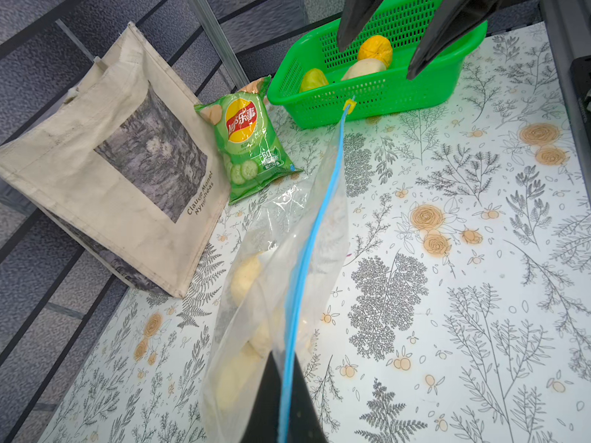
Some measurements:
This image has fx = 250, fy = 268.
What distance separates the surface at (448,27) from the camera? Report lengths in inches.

Around 6.7in.

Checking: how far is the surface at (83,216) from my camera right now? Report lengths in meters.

Around 0.329m.

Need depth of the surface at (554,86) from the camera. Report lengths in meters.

Around 0.387m.

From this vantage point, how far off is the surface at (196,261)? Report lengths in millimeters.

Around 470mm.

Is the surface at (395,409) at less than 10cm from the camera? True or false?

False.

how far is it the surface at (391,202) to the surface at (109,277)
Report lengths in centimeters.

Around 59.0cm.

